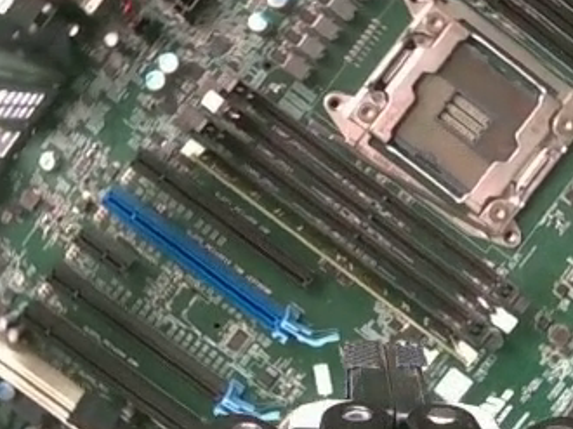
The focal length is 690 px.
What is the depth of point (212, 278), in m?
0.287
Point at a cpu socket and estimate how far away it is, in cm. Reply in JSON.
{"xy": [462, 117], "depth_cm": 29.3}
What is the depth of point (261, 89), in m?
0.293
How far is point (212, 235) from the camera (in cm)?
29.5
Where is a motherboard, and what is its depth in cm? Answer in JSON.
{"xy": [377, 108], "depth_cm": 28.8}
